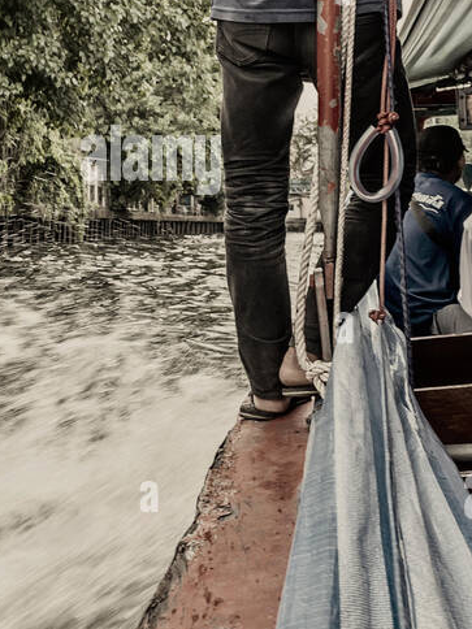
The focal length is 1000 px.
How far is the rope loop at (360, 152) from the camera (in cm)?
195.0
